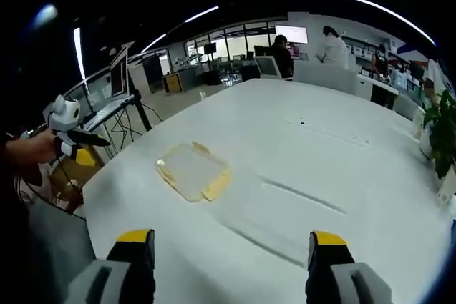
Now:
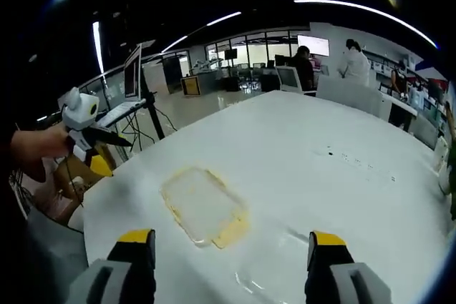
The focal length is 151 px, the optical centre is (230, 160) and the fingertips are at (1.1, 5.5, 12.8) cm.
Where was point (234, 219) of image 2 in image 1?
[220, 175]
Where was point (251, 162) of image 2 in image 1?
[233, 134]
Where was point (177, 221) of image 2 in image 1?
[171, 185]
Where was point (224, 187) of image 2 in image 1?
[210, 155]
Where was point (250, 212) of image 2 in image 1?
[232, 169]
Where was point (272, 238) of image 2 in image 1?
[253, 186]
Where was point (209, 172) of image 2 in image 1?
[197, 144]
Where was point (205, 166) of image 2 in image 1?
[193, 140]
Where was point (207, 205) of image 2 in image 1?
[197, 169]
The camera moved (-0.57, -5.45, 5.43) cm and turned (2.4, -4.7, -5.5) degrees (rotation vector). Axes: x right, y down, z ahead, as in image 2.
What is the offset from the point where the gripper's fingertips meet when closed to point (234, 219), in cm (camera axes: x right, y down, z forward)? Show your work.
Same point in image 1: (220, 175)
Lens distortion: too large to triangulate
Depth by eye ≈ 23.2 cm
Right of the camera ≈ 0.7 cm
Down from the camera ≈ 9.6 cm
From the fingertips = (right, down, depth) - fingertips = (0.7, 9.6, 23.2) - (1.1, 5.5, 12.8) = (-0.4, 4.1, 10.4) cm
Is that point where the fingertips would close? no
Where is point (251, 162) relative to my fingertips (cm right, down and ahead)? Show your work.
Same point in image 1: (233, 134)
Lens distortion: small
Without the rotation = (233, 134) rotated by (-2.4, 4.7, 5.5) degrees = (248, 141)
Parallax in y = 141 - 162 = -21 px
Pixels from centre = 141 - 160 = -19 px
Depth = (focal length · move down - pixels from centre · move ahead) / parallax = (151 · (-5.45) - (-19) · 5.43) / (-21) = (-822.95 - (-103.17)) / (-21) = -719.78 / (-21) = 34.3 cm
Right of the camera = (x - centre x) · depth / focal length = (251 - 230) · 34.3 / 151 = 4.8 cm
Down from the camera = (y - centre y) · depth / focal length = (162 - 160) · 34.3 / 151 = 0.5 cm
From the fingertips = (right, down, depth) - fingertips = (4.8, 0.5, 34.3) - (1.1, 5.5, 12.8) = (3.7, -5.0, 21.5) cm
Is that point where the fingertips would close? no
